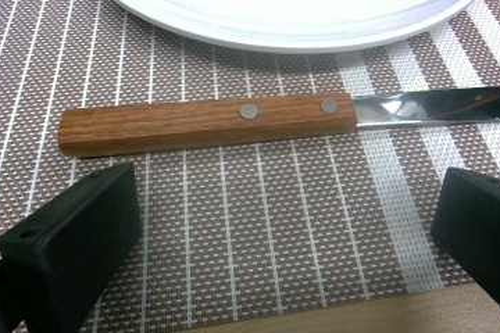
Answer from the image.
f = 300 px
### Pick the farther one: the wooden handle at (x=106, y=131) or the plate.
the plate

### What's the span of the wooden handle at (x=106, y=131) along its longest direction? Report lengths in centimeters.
9.6 cm, roughly.

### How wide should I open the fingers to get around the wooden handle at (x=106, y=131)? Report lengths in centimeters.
About 1.5 cm across.

